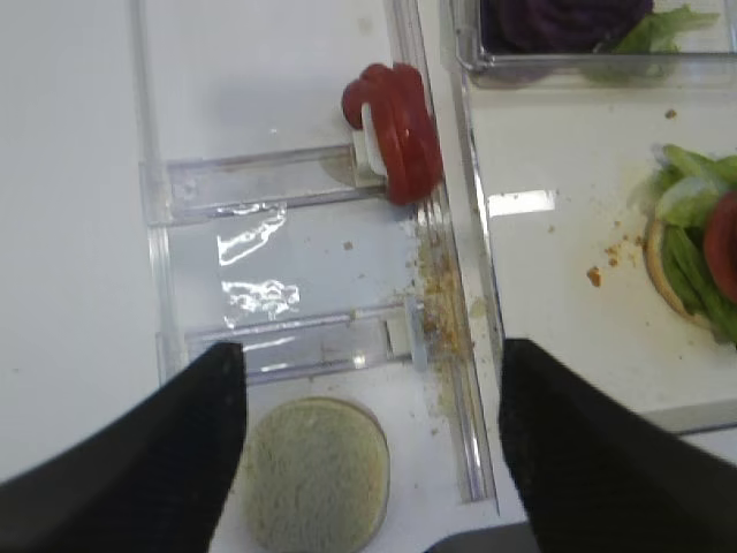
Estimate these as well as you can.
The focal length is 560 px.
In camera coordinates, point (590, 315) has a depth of 35cm.
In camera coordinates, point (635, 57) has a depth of 35cm.
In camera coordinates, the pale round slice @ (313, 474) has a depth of 32cm.
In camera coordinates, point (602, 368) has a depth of 35cm.
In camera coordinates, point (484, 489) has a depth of 34cm.
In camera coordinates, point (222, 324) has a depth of 34cm.
